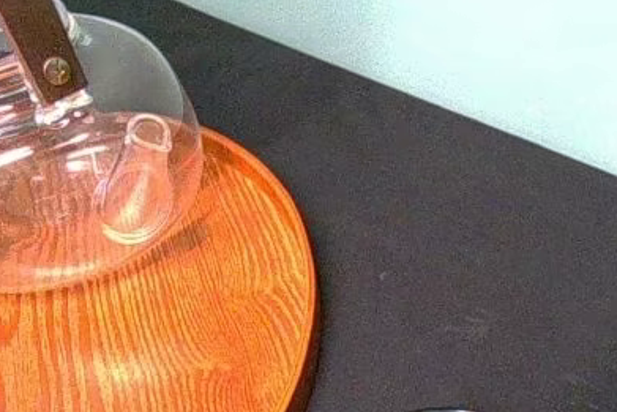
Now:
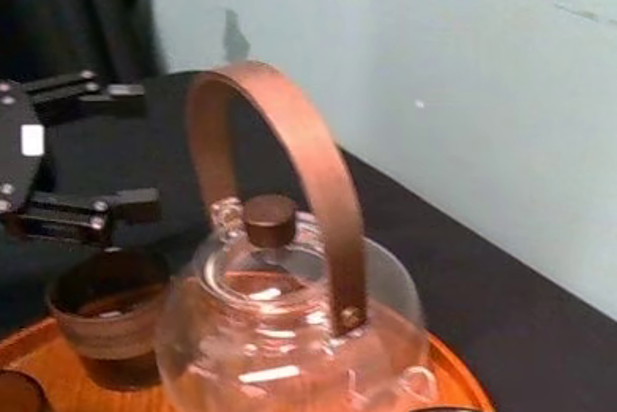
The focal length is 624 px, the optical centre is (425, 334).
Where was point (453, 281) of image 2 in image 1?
[247, 89]
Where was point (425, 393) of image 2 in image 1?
[166, 145]
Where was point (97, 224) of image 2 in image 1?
out of view
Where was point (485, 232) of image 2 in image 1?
[281, 39]
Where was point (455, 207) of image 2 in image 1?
[244, 17]
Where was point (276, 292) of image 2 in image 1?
out of view
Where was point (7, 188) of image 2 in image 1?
out of view
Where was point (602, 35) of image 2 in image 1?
out of view
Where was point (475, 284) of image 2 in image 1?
[272, 89]
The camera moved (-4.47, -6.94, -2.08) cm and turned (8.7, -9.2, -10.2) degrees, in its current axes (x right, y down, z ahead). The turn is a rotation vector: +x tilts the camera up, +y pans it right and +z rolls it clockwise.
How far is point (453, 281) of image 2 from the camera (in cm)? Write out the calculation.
Match in image 1: (247, 89)
Lens distortion: small
With the camera's turn undone = (247, 89) rotated by (-8.7, 9.2, 10.2) degrees = (391, 181)
Shift in y = 181 - 281 = -100 px
Pixels from centre = 181 - 334 = -153 px
Depth = (focal length · move down - pixels from centre · move ahead) / shift = (624 · (-6.94) - (-153) · (-2.08)) / (-100) = (-4330.56 - 318.24) / (-100) = -4648.8 / (-100) = 46.5 cm
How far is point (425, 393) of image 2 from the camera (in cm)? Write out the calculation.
Match in image 1: (166, 145)
Lens distortion: small
With the camera's turn undone = (166, 145) rotated by (-8.7, 9.2, 10.2) degrees = (310, 220)
Shift in y = 220 - 393 = -173 px
Pixels from centre = 220 - 334 = -114 px
Depth = (focal length · move down - pixels from centre · move ahead) / shift = (624 · (-6.94) - (-114) · (-2.08)) / (-173) = (-4330.56 - 237.12) / (-173) = -4567.68 / (-173) = 26.4 cm
